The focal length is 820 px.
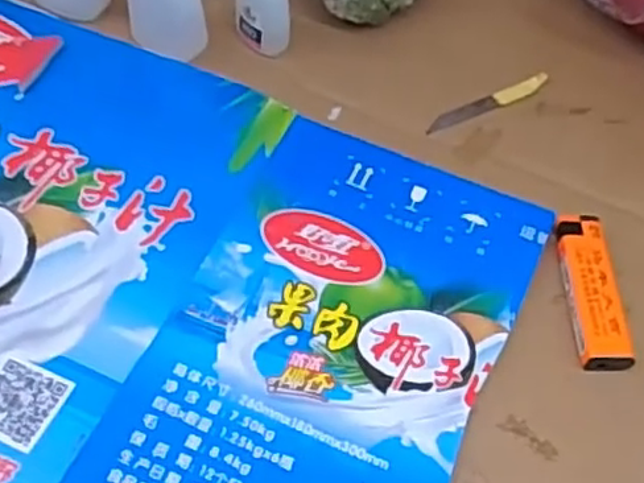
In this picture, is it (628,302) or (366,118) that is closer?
(628,302)

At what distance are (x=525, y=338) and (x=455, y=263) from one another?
5.0 centimetres

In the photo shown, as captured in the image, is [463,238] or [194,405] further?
[463,238]

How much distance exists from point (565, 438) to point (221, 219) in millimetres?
192

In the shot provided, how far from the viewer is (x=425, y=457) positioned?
0.345 meters

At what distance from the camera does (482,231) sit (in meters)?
0.410

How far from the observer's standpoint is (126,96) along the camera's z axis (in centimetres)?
44.7

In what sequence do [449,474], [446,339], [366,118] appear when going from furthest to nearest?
[366,118]
[446,339]
[449,474]

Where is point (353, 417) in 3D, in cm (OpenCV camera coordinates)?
(1.4, 7.7, 35.4)

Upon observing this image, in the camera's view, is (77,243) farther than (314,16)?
No

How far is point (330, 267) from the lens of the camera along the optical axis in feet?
1.298

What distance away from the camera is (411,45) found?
48.4 cm

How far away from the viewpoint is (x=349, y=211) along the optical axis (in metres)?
0.414

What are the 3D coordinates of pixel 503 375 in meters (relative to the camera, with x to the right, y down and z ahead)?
(0.082, 0.061, 0.368)

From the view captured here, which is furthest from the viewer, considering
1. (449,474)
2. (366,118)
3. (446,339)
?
(366,118)

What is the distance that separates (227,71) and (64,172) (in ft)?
0.351

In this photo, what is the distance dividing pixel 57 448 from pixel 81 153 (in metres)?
0.156

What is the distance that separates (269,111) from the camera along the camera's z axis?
443 millimetres

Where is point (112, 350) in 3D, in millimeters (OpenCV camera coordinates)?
(-94, 49, 367)

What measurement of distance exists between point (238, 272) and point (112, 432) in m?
0.093

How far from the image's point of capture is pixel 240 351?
369 mm

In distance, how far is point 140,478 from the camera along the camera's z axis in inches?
13.22

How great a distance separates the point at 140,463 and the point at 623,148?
0.989 feet
